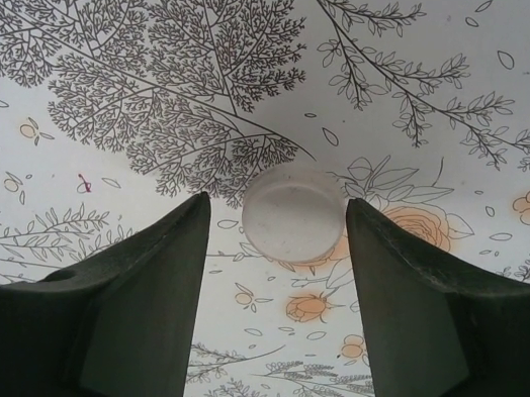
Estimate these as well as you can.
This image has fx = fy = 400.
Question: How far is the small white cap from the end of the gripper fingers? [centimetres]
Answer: 1.6 cm

